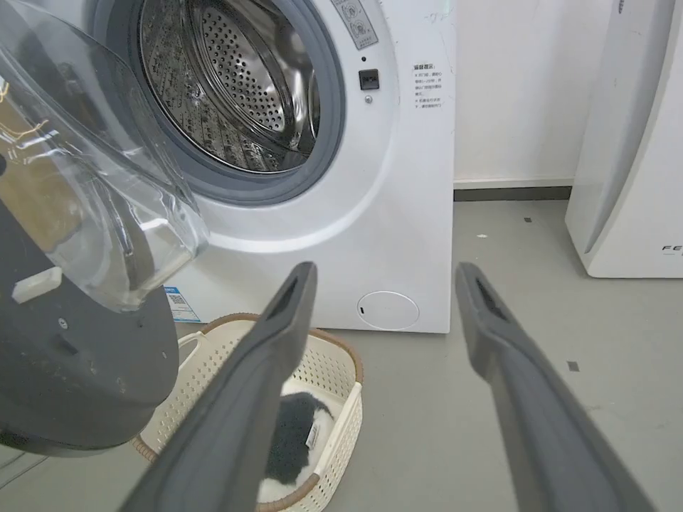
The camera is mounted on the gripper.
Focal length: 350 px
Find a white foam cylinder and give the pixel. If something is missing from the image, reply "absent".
absent
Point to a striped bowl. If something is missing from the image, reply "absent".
absent
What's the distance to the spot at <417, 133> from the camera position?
about 41.1 centimeters
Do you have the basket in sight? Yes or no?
yes
